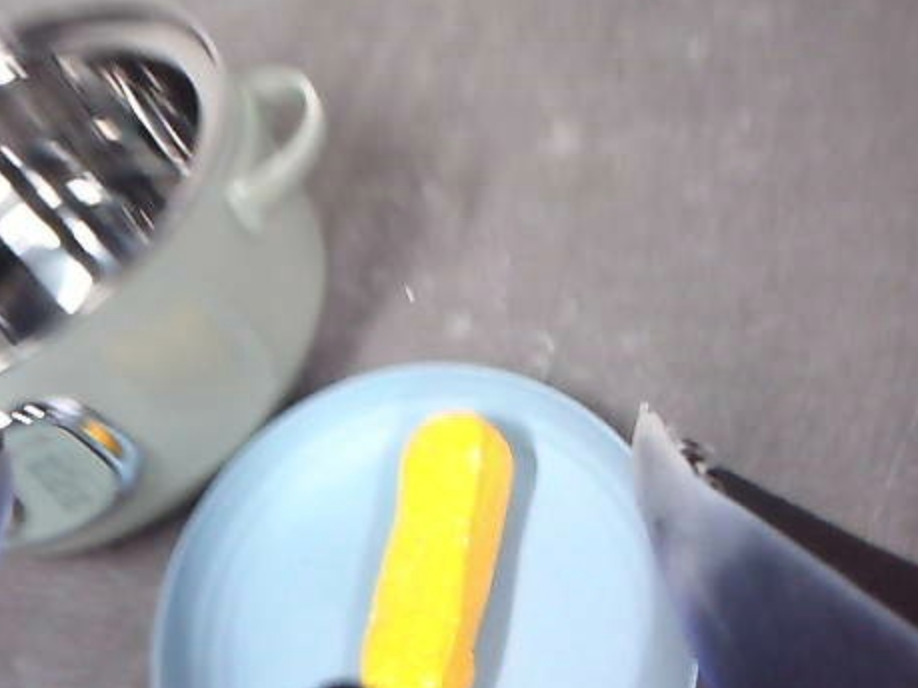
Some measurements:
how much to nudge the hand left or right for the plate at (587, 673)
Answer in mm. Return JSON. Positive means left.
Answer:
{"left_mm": -87}
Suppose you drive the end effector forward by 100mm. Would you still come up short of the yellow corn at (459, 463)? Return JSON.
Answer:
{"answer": true}
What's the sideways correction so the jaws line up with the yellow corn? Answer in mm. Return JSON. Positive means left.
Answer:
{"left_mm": -48}
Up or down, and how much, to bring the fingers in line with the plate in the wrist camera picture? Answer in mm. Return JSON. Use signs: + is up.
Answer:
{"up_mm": -163}
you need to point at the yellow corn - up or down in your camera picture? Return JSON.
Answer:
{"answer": "down"}
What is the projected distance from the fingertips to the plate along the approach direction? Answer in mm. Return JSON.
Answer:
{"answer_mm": 122}
